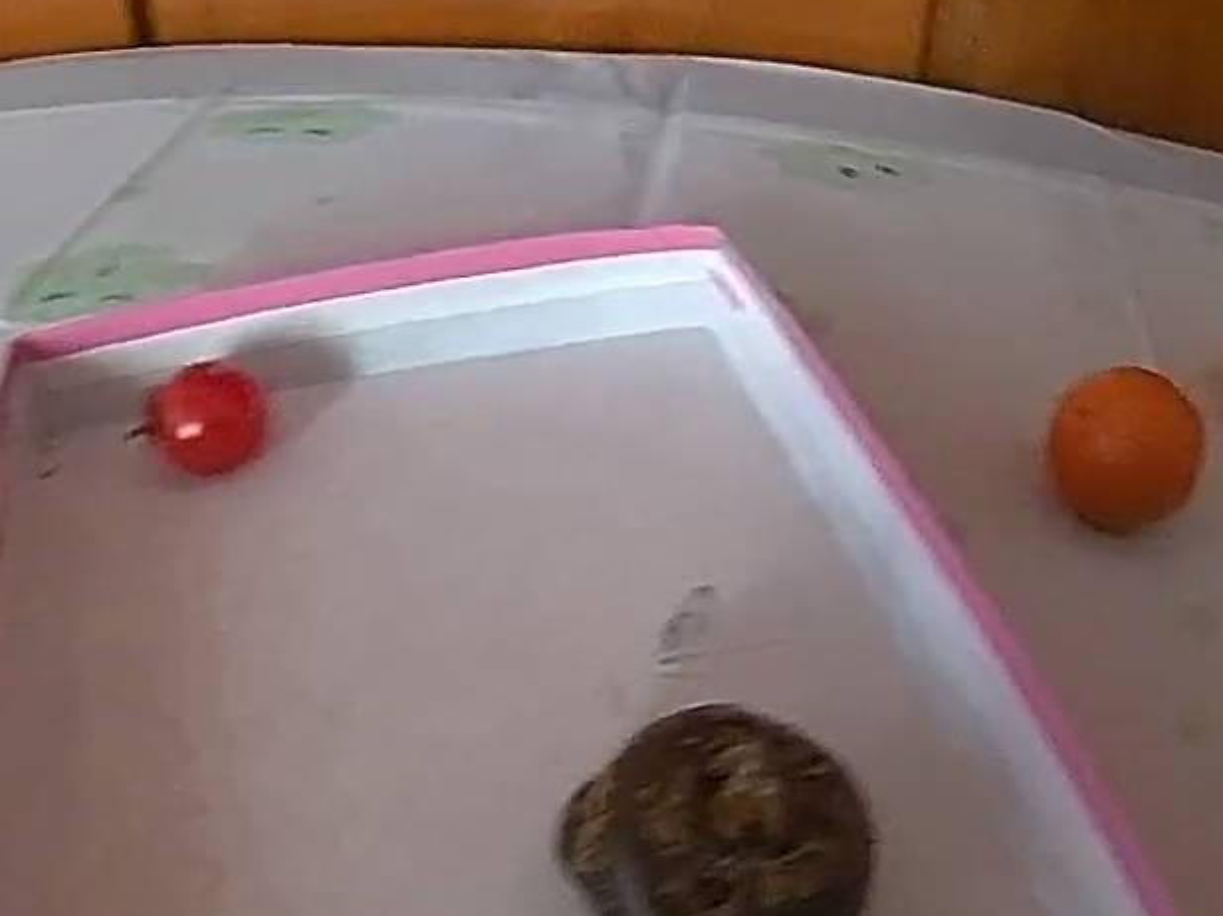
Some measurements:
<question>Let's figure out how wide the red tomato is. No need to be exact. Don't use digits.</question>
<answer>three centimetres</answer>
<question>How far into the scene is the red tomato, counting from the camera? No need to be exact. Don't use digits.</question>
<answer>twenty-six centimetres</answer>
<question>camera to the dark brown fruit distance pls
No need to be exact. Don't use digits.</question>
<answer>eighteen centimetres</answer>
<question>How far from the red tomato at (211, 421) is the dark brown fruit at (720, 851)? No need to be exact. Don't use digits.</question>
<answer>sixteen centimetres</answer>
